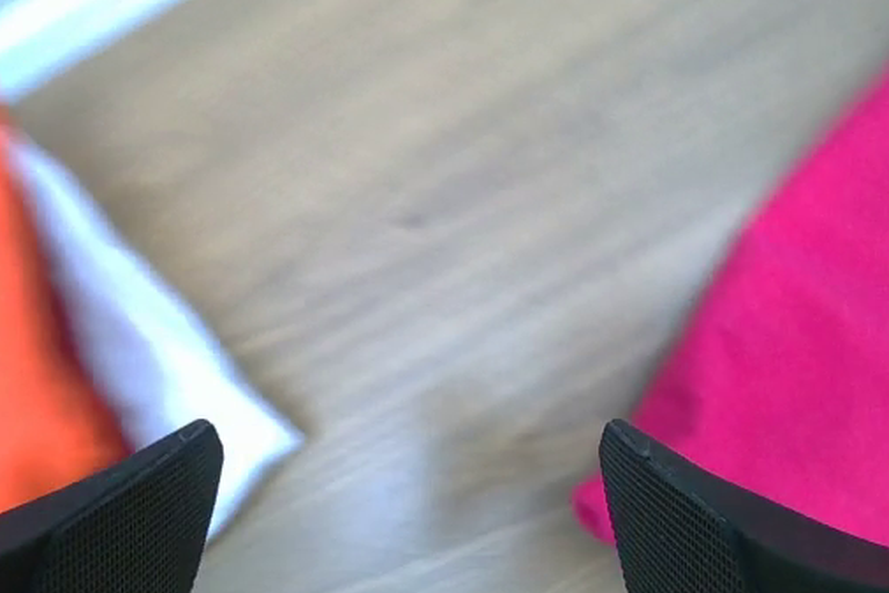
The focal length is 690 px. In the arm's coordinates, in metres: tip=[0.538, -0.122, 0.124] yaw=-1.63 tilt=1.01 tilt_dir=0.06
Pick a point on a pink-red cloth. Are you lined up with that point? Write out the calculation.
Pink-red cloth: at (828, 377)
Going straight down, the gripper lands at: (476, 435)
Error right in the image ~ 0.117 m
Error up in the image ~ 0.018 m
Image right, in the arm's axes = (cos(yaw), sin(yaw)) = (cos(-1.63), sin(-1.63)) = (-0.059, -0.998)
Image up, in the arm's axes = (-sin(yaw), cos(yaw)) = (0.998, -0.059)
Move = error right * image right + error up * image up = 0.117 * (-0.059, -0.998) + 0.018 * (0.998, -0.059) = (0.011, -0.118) m
Target = tip + move = (0.538, -0.122) + (0.011, -0.118) = (0.549, -0.240) m
Distance to move = sqrt(0.011**2 + (-0.118)**2) = 0.119 m
Lined up (within 0.02 m)? 0.119 >= 0.02, so no
